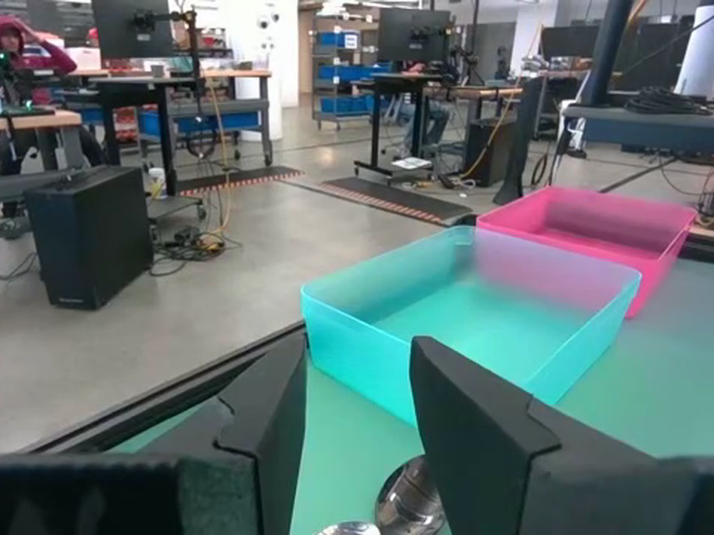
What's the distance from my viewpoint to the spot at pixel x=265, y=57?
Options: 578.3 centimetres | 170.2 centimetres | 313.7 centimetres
578.3 centimetres

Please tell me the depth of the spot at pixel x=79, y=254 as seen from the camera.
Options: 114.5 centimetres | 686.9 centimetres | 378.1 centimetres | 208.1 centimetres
208.1 centimetres

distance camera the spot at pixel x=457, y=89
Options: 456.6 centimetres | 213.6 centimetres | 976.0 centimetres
456.6 centimetres

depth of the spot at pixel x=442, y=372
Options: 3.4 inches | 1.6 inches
3.4 inches

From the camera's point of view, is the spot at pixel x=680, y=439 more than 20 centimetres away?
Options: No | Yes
Yes

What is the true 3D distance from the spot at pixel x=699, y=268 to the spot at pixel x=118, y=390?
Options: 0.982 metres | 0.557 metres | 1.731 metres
1.731 metres

